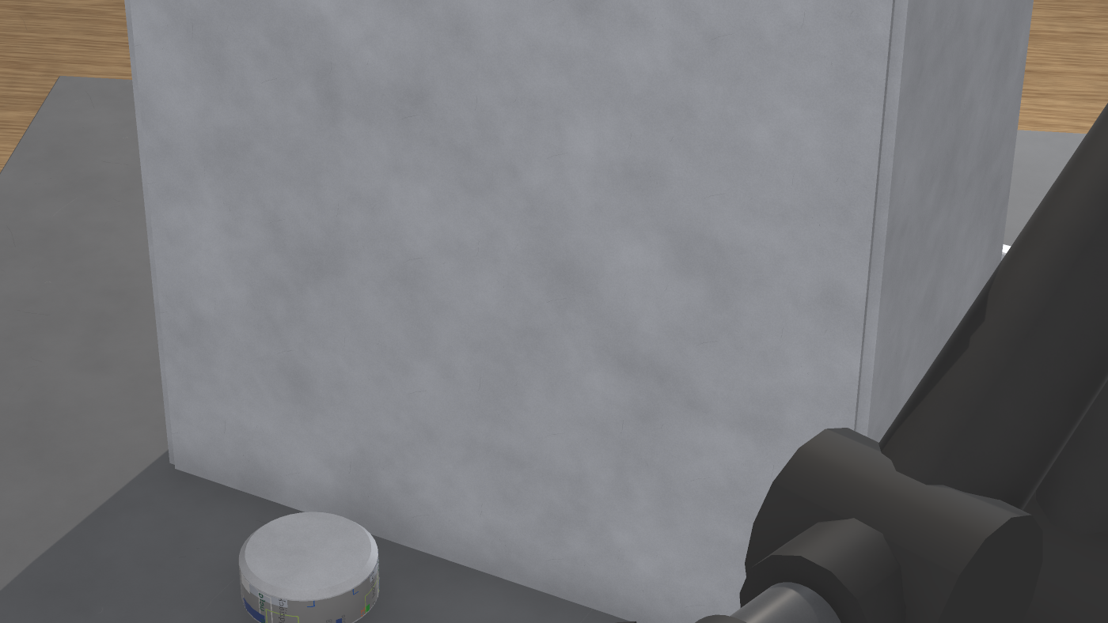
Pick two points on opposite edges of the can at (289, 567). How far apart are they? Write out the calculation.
Actual size ≈ 8.4 cm
Endpoints: (239, 567), (378, 567)
Size in pixels = 378 − 239 = 139 px
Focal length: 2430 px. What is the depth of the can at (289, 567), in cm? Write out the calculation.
Distance = focal length × actual size ÷ size in pixels = 2430 × 8.4 ÷ 139 = 146.8 cm
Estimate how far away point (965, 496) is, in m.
1.057
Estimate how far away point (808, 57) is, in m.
1.227
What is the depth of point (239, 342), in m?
1.521
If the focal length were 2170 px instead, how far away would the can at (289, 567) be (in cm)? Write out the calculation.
Distance = focal length × actual size ÷ size in pixels = 2170 × 8.4 ÷ 139 = 131.1 cm
